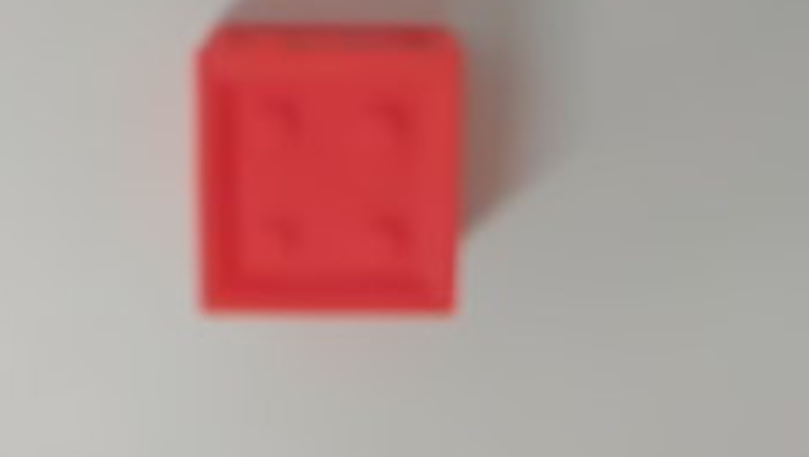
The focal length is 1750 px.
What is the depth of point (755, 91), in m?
0.398
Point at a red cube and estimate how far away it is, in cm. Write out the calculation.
Pixel: (330, 147)
Edges: (202, 167), (461, 167)
Apparent size = 461 - 202 = 259 px
Real size ≈ 5.3 cm
Distance from the camera = focal length * real size / apparent size = 1750 * 5.3 / 259 = 35.8 cm
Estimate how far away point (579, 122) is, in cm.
40.1
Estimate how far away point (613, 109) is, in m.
0.400
